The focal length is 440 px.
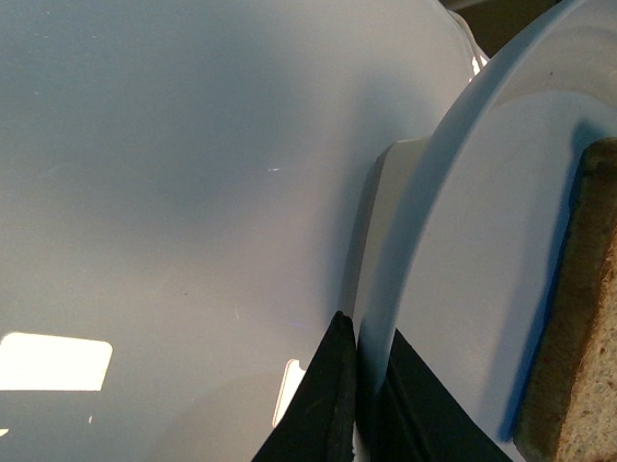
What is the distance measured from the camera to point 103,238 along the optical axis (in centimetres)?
29.7

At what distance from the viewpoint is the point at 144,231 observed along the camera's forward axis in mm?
315

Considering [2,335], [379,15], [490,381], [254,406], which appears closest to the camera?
[490,381]

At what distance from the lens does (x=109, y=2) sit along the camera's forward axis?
0.30m

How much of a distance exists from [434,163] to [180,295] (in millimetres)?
284

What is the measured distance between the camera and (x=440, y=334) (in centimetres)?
12.3

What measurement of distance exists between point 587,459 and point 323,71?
36.9 cm

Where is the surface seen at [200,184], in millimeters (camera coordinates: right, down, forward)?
(-84, -36, 344)

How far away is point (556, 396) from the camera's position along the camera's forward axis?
0.14m

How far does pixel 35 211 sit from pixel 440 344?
257 millimetres

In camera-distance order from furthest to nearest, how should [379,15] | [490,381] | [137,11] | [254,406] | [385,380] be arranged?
[379,15], [254,406], [137,11], [490,381], [385,380]

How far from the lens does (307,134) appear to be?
1.346ft

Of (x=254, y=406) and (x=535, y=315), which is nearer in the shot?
(x=535, y=315)

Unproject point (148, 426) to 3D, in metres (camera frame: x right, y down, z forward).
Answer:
(-0.115, 0.141, 0.316)

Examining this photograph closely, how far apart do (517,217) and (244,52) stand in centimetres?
30.0

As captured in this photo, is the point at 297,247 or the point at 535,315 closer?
the point at 535,315

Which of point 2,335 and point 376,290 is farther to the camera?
point 2,335

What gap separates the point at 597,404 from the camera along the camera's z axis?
0.484 ft

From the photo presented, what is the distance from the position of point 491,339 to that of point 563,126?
0.239 ft

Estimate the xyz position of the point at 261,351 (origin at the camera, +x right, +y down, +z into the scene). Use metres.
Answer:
(-0.040, 0.105, 0.378)

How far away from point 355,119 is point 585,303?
1.111 ft

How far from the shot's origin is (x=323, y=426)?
0.07 metres

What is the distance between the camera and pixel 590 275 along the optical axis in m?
0.14
